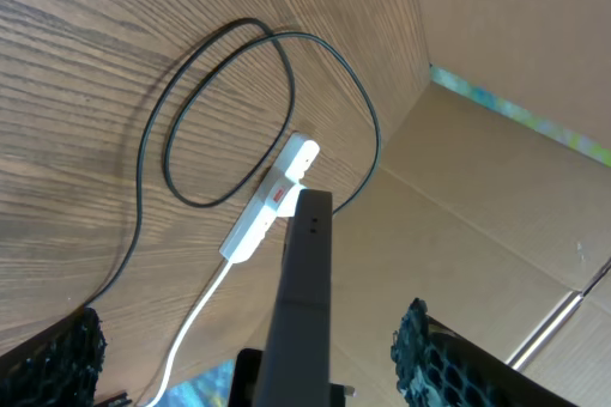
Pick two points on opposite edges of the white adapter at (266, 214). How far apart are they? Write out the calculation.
True span ≈ 20.7 cm
Edges: (236, 263), (313, 141)
Span in the image = sqrt((313 - 236)^2 + (263 - 141)^2) = 144 px
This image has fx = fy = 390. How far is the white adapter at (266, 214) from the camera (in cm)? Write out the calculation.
Distance from the camera = focal length * true span / span in the image = 390 * 20.7 / 144 = 56.1 cm
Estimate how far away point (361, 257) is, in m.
0.867
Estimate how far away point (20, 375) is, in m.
0.064
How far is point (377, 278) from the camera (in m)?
0.844
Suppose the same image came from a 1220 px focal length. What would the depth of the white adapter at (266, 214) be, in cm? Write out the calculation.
Distance from the camera = focal length * true span / span in the image = 1220 * 20.7 / 144 = 175.4 cm
